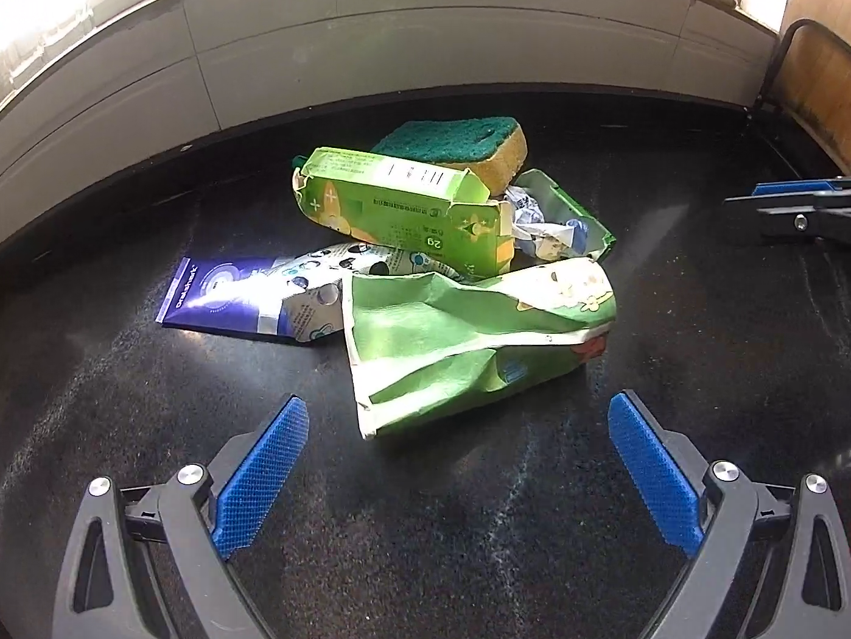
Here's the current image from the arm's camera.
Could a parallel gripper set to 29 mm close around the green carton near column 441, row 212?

no

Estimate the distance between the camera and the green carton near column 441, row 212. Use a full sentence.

Seen from the camera, the green carton near column 441, row 212 lies at a depth of 175 mm.

